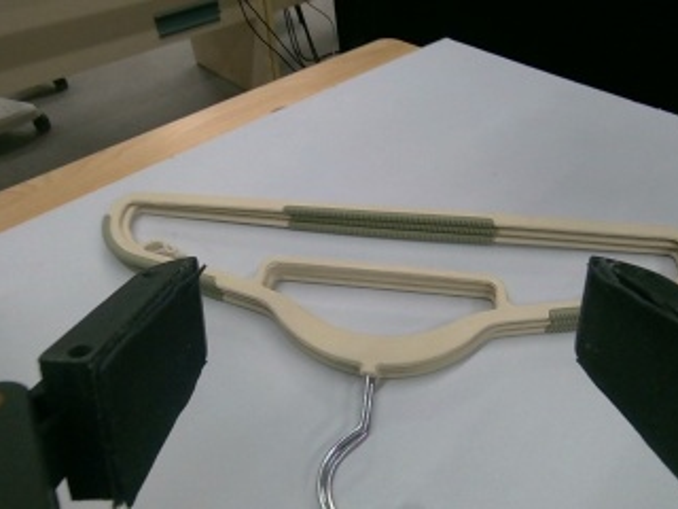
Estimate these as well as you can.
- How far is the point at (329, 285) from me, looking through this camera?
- 30.7 centimetres
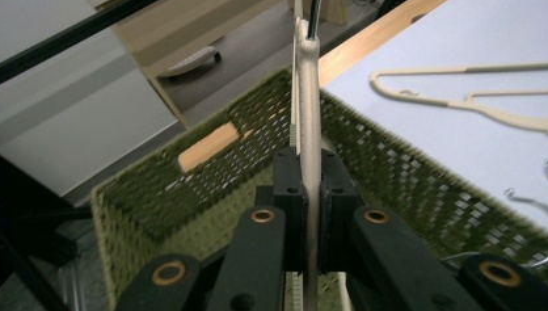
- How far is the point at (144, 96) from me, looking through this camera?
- 134.0 centimetres
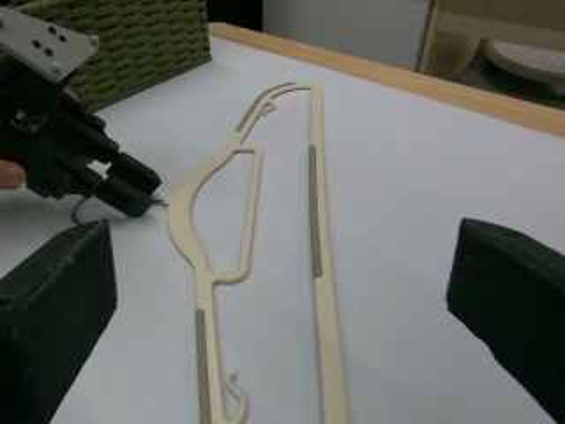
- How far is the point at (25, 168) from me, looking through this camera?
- 25.4 centimetres
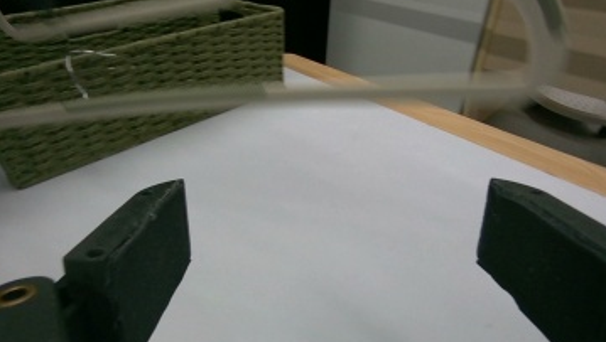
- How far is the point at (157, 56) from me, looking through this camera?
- 42.7 centimetres
